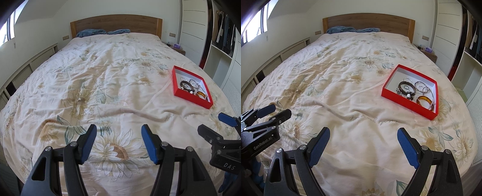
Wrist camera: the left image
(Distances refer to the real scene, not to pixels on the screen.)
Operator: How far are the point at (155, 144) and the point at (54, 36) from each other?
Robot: Roughly 249.3 cm in a straight line.
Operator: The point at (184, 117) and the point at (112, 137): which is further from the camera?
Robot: the point at (184, 117)
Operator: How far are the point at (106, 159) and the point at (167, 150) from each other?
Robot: They're about 13.8 cm apart.
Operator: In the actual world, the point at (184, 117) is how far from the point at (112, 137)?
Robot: Estimated: 23.3 cm.
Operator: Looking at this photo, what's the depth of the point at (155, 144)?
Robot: Around 7.3 cm.
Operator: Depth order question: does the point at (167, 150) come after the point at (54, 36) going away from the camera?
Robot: Nope.
